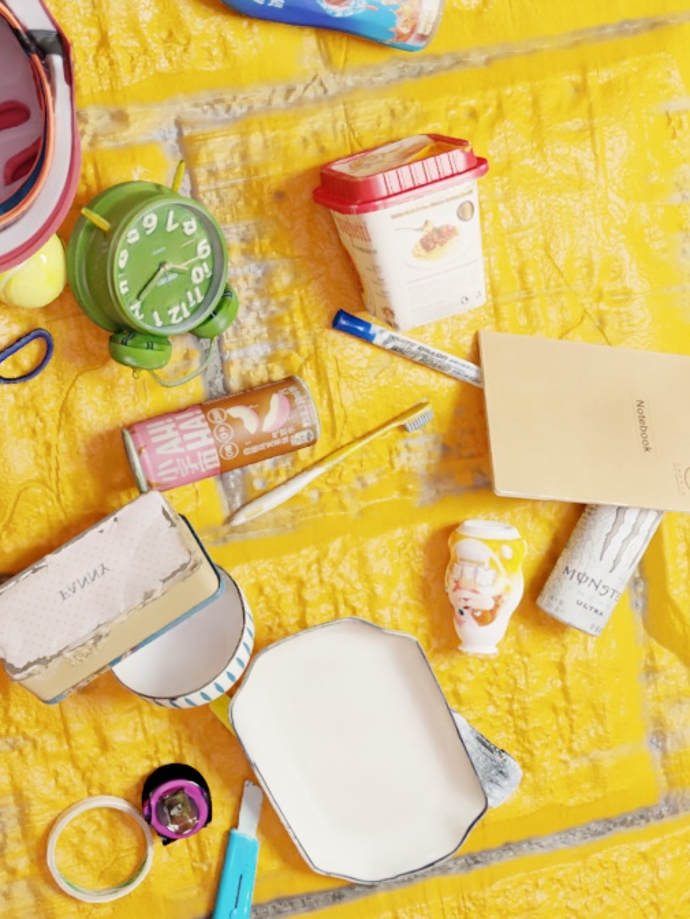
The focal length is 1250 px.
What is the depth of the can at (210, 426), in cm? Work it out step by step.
Endpoints: (128, 460), (315, 405)
True size ≈ 15.1 cm
Size in the image = √((315 − 128)² + (460 − 405)²) = 195 px
Distance from the camera = focal length × true size ÷ size in the image = 1250 × 15.1 ÷ 195 = 96.8 cm
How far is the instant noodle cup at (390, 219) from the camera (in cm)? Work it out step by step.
Endpoints: (404, 137), (404, 330)
True size ≈ 14.7 cm
Size in the image = 330 − 137 = 193 px
Distance from the camera = focal length × true size ÷ size in the image = 1250 × 14.7 ÷ 193 = 95.2 cm
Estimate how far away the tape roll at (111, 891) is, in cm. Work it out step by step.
Endpoints: (44, 852), (154, 851)
True size ≈ 8.9 cm
Size in the image = √((154 − 44)² + (852 − 851)²) = 110 px
Distance from the camera = focal length × true size ÷ size in the image = 1250 × 8.9 ÷ 110 = 101.1 cm
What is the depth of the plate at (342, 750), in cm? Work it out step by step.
Endpoints: (302, 630), (413, 872)
True size ≈ 21.3 cm
Size in the image = √((413 − 302)² + (872 − 630)²) = 266 px
Distance from the camera = focal length × true size ÷ size in the image = 1250 × 21.3 ÷ 266 = 100.1 cm
